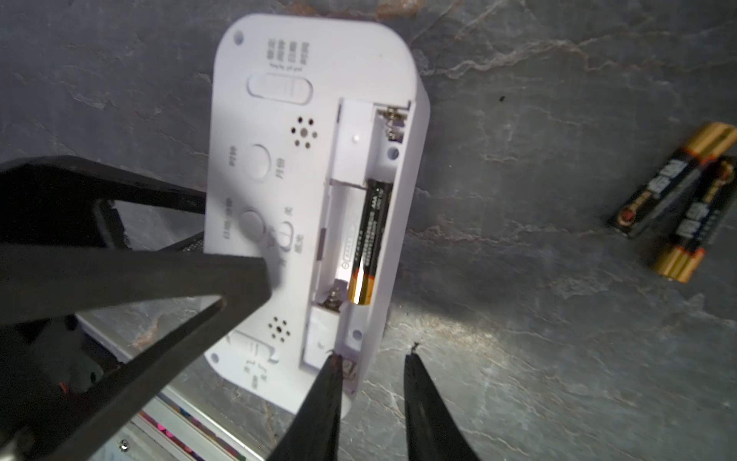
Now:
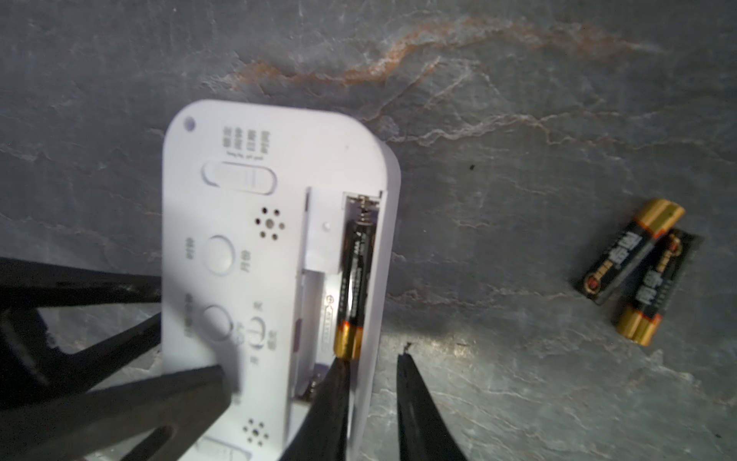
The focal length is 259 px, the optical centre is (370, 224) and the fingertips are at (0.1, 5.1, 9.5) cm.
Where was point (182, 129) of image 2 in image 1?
[232, 42]
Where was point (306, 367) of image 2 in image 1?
[327, 280]
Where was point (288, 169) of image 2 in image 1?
[323, 79]
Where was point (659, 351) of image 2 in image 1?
[700, 295]
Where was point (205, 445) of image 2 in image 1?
[236, 337]
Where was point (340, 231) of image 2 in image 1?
[368, 143]
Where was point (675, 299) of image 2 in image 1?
[721, 235]
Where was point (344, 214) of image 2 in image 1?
[373, 126]
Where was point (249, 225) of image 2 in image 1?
[285, 134]
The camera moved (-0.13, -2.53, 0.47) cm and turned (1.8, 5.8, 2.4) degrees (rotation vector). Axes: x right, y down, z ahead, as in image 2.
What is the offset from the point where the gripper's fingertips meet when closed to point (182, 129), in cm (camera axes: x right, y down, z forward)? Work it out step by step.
Match in image 1: (232, 42)
Lens distortion: small, but non-square pixels can throw off triangulation
Estimated depth ~ 8.1 cm
Right of the camera ~ -5.9 cm
Down from the camera ~ -2.8 cm
Offset = (right, down, depth) - fingertips = (-5.9, -2.8, 8.1) - (0.1, 5.1, 9.5) = (-6.0, -7.9, -1.4) cm
Is that point where the fingertips would close? no
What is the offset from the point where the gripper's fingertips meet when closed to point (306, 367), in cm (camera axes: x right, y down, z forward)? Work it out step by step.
Match in image 1: (327, 280)
Lens distortion: small
Corrected for the turn = (327, 280) rotated by (-1.8, -5.8, -2.4) degrees = (302, 292)
Shift in y = 292 - 367 = -75 px
Pixels from centre = 292 - 224 = 68 px
Depth = (focal length * move down - pixels from centre * move ahead) / shift = (259 * (-2.53) - 68 * 0.47) / (-75) = (-655.27 - 31.96) / (-75) = -687.23 / (-75) = 9.2 cm
Right of the camera ~ -2.3 cm
Down from the camera ~ 4.7 cm
Offset = (right, down, depth) - fingertips = (-2.3, 4.7, 9.2) - (0.1, 5.1, 9.5) = (-2.4, -0.4, -0.3) cm
Is that point where the fingertips would close? maybe
